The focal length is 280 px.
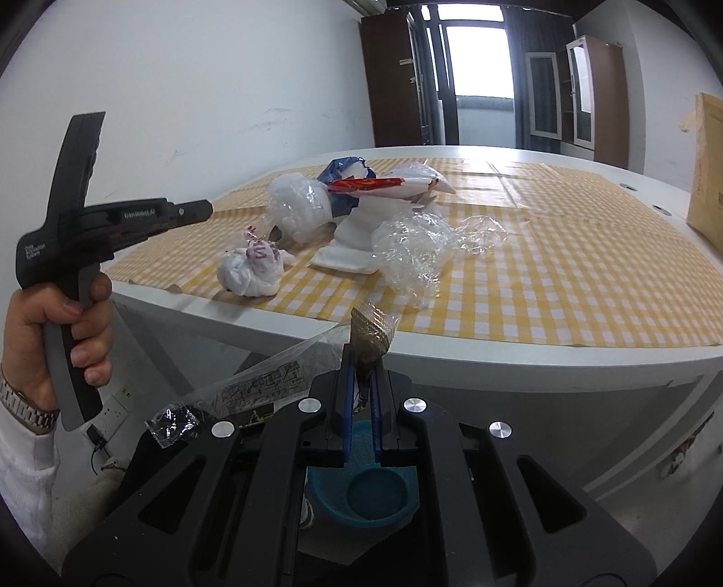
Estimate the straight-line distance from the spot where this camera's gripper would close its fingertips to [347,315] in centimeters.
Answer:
8.6

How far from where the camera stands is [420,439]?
0.219ft

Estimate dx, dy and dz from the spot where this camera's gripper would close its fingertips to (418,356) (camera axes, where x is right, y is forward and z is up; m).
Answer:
(0.036, 0.041, -0.008)

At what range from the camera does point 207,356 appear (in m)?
0.89

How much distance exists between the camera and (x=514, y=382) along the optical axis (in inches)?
6.12

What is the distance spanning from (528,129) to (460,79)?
1.04 m

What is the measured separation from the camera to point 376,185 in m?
0.27

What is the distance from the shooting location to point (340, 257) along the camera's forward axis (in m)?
0.28

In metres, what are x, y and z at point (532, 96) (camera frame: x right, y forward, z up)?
(1.928, 2.102, 2.123)

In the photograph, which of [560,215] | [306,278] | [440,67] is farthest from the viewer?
[440,67]

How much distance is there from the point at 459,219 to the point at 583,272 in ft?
0.59

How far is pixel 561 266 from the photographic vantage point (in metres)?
0.23

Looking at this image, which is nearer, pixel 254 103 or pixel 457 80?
pixel 254 103

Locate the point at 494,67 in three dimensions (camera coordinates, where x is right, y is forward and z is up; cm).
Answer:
(163.3, 227.9, 265.5)

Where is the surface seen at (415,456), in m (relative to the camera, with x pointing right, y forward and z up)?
(0.015, 0.065, -0.047)

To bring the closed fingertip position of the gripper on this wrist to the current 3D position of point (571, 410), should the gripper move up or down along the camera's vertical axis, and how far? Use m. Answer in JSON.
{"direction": "down", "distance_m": 0.404}

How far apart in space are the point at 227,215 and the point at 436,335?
50.2 centimetres

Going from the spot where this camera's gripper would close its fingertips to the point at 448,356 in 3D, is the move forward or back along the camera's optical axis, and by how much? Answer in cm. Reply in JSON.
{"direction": "forward", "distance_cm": 3.6}

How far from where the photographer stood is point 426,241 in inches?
8.71

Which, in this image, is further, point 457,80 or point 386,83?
point 457,80

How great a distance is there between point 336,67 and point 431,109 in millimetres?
1581

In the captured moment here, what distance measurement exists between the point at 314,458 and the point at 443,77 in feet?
12.09

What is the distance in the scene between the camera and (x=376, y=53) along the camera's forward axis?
1806mm

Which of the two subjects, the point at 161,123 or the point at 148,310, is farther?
the point at 161,123

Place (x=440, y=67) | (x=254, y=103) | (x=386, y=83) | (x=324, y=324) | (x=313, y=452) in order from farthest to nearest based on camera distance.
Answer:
1. (x=440, y=67)
2. (x=386, y=83)
3. (x=254, y=103)
4. (x=324, y=324)
5. (x=313, y=452)

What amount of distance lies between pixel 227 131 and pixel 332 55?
3.965 ft

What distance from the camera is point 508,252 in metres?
0.26
